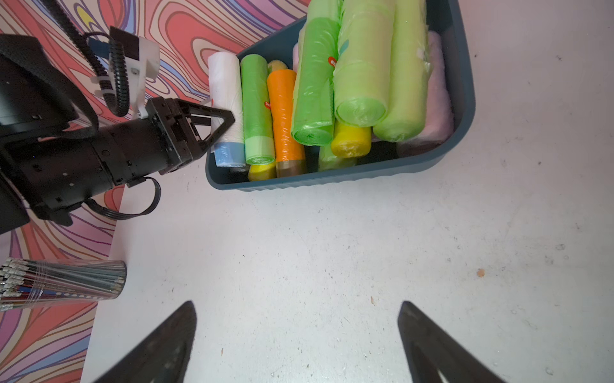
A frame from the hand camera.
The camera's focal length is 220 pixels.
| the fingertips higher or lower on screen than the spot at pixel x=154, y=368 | higher |
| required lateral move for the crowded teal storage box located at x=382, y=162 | right |
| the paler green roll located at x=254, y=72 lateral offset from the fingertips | 6.5 centimeters to the left |
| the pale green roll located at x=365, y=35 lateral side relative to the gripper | right |
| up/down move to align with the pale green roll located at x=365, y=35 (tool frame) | 12.0 centimeters up |
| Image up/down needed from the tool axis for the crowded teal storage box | up |
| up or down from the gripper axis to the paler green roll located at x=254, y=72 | up |
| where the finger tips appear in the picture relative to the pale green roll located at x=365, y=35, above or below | below |
